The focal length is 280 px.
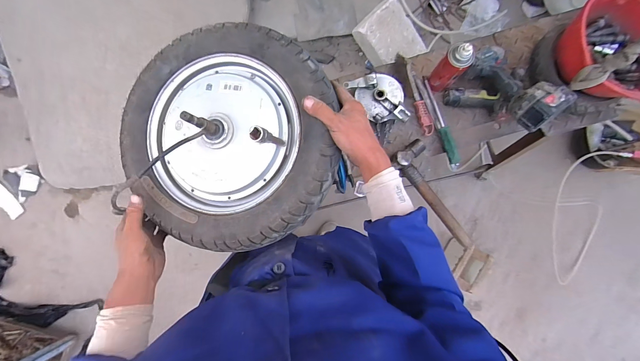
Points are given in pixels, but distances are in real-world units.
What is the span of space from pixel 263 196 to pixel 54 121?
1.593 meters

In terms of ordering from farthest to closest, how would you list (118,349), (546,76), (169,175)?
1. (546,76)
2. (169,175)
3. (118,349)

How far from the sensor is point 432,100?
77.0cm

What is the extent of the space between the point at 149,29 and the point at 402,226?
159.5cm

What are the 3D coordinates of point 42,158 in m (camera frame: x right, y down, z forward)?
(-1.437, -0.114, 1.457)

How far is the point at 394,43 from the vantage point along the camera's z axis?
1.308m

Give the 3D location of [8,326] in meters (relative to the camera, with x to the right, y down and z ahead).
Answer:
(-1.571, 0.737, 1.416)

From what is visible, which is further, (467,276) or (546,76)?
(467,276)

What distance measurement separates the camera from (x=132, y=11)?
4.354 ft

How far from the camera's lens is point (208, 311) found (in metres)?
0.333

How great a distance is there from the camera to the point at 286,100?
0.467 m

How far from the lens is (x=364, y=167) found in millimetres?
425

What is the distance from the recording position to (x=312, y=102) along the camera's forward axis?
0.427 m

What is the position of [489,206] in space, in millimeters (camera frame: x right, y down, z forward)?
(957, 145, 1582)

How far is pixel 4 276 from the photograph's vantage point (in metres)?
1.476

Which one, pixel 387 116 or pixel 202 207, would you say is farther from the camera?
pixel 387 116

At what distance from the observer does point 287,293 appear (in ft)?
1.064

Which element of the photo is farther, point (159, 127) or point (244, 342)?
point (159, 127)

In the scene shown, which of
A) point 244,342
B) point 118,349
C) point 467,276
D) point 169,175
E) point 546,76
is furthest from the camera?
point 467,276

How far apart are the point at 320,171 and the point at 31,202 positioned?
1.900m

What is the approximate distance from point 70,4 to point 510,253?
2477 mm

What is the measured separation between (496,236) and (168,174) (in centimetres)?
163.8

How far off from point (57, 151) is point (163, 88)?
1.424 meters
